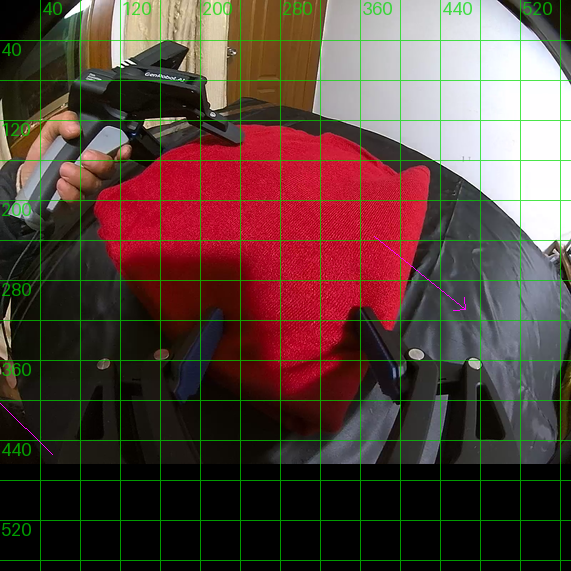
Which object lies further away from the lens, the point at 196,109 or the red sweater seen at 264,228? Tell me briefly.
Farther: the point at 196,109
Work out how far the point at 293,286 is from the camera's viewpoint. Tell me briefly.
9.3 cm, roughly.
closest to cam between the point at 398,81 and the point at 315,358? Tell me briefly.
Going with the point at 315,358.
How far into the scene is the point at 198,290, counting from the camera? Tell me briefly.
Roughly 10.4 cm.
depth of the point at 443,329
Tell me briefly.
About 13.3 cm.
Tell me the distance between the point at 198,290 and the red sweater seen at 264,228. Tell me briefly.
Straight line: 4.5 cm.
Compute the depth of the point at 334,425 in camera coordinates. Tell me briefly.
8.0 cm or so.
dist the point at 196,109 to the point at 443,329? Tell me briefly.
roughly 25.3 cm
